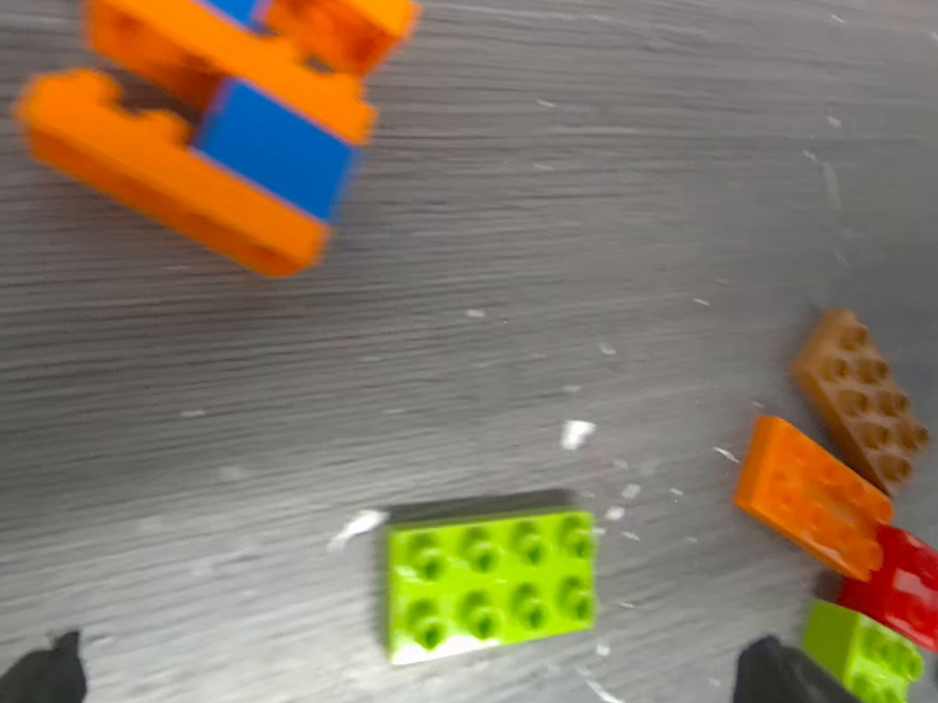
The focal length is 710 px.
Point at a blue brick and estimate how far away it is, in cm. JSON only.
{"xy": [256, 138], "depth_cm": 15.3}
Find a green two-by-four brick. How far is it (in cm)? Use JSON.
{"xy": [860, 651], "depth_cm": 24.0}
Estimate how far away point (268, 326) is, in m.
0.183
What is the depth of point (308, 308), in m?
0.188
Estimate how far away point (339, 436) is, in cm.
18.9
